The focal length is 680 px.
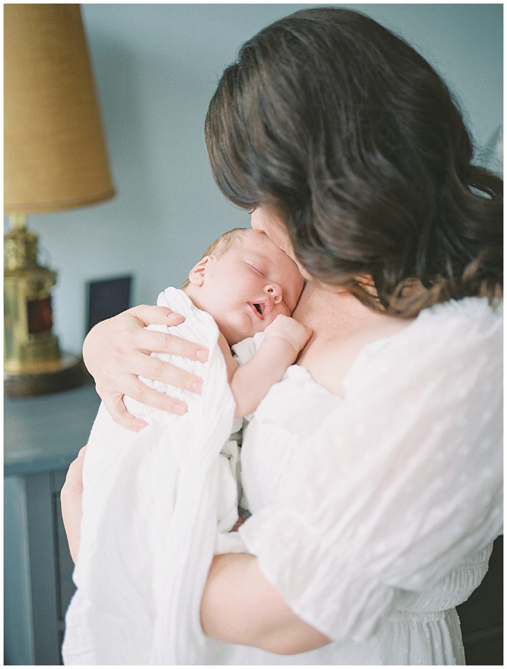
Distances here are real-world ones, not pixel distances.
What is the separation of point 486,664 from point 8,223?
67.0 inches

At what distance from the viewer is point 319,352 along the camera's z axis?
0.84 metres

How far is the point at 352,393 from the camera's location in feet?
2.31

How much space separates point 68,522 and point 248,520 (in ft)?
1.09

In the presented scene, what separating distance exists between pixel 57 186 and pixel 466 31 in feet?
4.76

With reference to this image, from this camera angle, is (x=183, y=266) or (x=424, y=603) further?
(x=183, y=266)

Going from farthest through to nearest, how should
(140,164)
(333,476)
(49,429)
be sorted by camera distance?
(140,164)
(49,429)
(333,476)

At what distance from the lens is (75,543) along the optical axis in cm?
91

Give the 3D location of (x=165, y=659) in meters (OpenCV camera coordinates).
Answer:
(-0.10, 0.37, 0.78)

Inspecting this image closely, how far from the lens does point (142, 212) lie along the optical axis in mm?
2170

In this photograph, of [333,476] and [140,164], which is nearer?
[333,476]

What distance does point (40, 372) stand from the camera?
1.91 metres

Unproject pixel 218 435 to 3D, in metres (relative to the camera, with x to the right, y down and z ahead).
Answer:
(-0.04, 0.12, 0.79)

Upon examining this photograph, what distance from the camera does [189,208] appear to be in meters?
2.20

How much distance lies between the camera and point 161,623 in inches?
30.0

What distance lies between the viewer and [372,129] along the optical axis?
727 millimetres

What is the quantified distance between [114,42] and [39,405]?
1091mm

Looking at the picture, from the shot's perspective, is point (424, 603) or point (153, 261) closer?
point (424, 603)

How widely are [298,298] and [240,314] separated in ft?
0.37

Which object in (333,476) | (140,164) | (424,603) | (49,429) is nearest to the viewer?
(333,476)

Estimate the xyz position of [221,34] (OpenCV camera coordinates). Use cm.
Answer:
(-10, -92, 210)

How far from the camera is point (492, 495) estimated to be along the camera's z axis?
0.70 m

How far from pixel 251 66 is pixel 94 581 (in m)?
0.62
